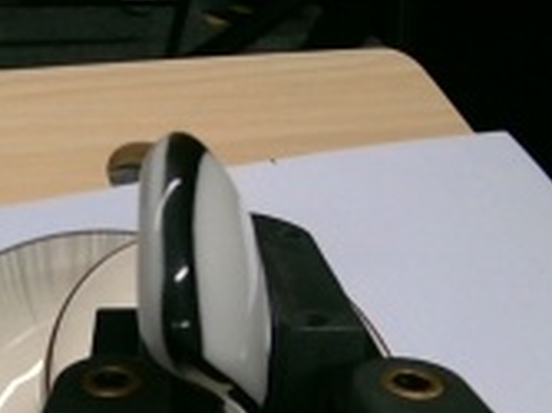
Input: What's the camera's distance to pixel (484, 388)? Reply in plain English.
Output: The z-distance from the camera to pixel (484, 388) is 13.7 inches.
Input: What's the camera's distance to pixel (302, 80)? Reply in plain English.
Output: The z-distance from the camera to pixel (302, 80) is 19.0 inches.
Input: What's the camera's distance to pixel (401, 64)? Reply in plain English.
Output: The z-distance from the camera to pixel (401, 64) is 21.3 inches.
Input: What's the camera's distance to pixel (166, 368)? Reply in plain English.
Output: The z-distance from the camera to pixel (166, 368) is 3.1 inches.
